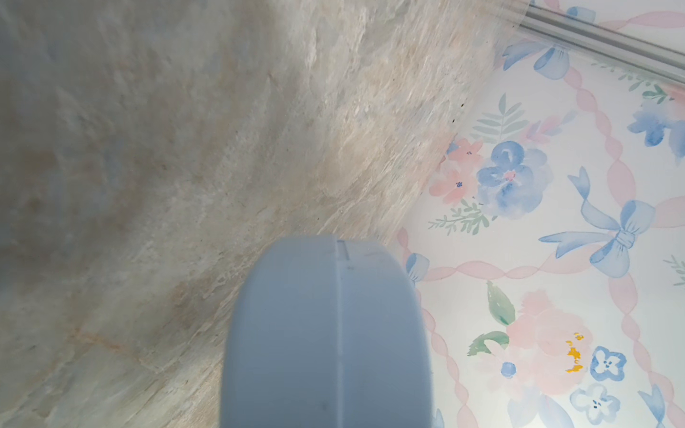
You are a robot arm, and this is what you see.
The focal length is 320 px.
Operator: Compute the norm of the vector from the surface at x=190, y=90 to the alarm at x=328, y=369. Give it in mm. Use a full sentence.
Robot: Going straight from the surface at x=190, y=90 to the alarm at x=328, y=369 covers 91 millimeters.
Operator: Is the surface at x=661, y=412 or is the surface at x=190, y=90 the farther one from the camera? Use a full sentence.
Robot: Seen from the camera, of the surface at x=661, y=412 and the surface at x=190, y=90 the further one is the surface at x=661, y=412.
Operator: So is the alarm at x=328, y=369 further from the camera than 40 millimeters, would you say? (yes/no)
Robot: yes
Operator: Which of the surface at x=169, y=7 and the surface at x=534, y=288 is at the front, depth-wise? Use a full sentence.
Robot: Between the surface at x=169, y=7 and the surface at x=534, y=288, the one that comes first in depth is the surface at x=169, y=7.
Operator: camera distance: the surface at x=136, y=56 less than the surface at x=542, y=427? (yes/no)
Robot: yes
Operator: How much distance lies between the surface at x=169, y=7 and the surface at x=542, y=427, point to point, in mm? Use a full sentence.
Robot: distance from the surface at x=169, y=7 to the surface at x=542, y=427 is roughly 839 millimeters
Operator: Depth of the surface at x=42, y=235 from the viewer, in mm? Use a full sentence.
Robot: Measured from the camera, the surface at x=42, y=235 is 82 millimeters away.
